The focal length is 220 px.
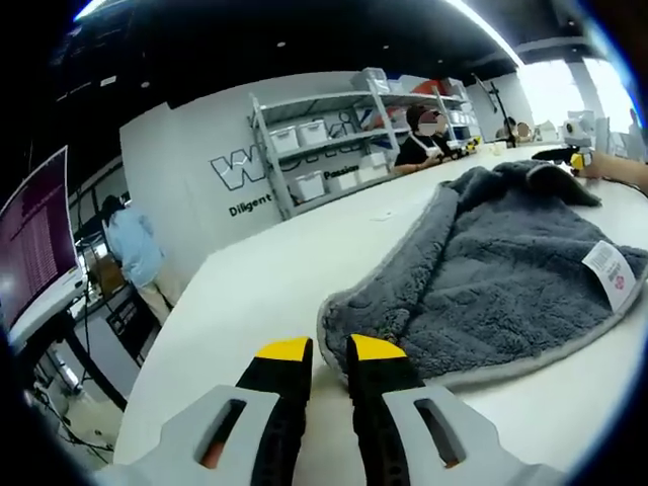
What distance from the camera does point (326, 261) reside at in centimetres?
31.1

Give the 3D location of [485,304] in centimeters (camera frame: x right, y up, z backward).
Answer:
(10.1, -3.9, -10.6)

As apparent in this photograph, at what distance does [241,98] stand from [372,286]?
2.980 metres

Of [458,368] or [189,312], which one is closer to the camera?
[458,368]

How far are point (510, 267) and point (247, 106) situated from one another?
296.7 centimetres

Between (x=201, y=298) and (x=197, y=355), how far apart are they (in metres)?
0.203

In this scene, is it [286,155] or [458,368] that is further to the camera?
[286,155]

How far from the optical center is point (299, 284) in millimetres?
269

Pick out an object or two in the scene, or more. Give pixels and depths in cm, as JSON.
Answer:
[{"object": "grey fluffy towel", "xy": [487, 282], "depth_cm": 12.1}, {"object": "white table", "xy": [272, 273], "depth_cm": 33.8}]

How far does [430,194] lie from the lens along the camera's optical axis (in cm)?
48.3

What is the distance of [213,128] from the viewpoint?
2.074 m

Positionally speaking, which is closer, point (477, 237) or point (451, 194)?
point (477, 237)

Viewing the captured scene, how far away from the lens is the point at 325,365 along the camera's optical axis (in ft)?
0.412

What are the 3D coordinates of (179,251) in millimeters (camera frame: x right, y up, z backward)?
(-1627, -88, -1958)

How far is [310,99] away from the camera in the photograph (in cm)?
195.9

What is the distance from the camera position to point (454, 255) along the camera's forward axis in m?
0.177

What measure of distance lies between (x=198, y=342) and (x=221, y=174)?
97.56 inches

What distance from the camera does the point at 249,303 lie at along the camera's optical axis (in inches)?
10.26
